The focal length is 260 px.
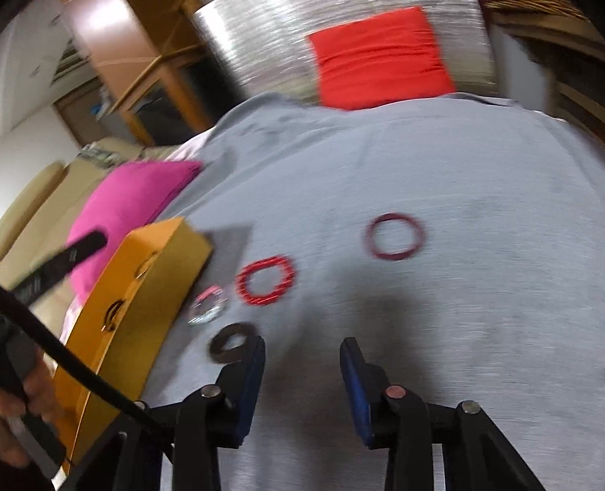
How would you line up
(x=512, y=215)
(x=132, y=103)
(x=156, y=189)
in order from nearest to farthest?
(x=512, y=215)
(x=156, y=189)
(x=132, y=103)

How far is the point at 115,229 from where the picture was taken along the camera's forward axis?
1.353 feet

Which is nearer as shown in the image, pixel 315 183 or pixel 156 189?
pixel 315 183

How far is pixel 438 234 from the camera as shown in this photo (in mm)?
203

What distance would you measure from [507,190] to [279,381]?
0.29 m

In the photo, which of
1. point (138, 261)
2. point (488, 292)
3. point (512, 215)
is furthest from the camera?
point (138, 261)

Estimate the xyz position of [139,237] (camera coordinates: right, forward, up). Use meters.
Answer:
(-0.288, 0.390, 0.022)

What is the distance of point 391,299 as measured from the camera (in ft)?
0.59

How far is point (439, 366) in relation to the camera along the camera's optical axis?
13.1cm

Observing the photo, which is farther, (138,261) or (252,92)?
(252,92)

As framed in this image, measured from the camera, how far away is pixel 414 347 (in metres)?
0.15

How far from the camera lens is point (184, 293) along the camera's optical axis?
28.6cm

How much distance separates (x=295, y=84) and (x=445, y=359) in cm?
103.7

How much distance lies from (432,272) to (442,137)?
25.3 cm

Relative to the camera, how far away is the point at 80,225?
0.45 m

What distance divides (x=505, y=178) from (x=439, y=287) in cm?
17.6

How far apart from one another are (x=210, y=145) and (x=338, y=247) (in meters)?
0.53

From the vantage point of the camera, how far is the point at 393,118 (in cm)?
43.0

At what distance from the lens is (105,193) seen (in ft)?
1.59

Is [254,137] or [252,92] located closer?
[254,137]

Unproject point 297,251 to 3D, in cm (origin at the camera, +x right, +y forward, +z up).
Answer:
(-0.5, 25.9, -0.6)

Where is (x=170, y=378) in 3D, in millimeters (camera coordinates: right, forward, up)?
(-133, 208, -130)

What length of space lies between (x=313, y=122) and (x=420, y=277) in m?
0.46
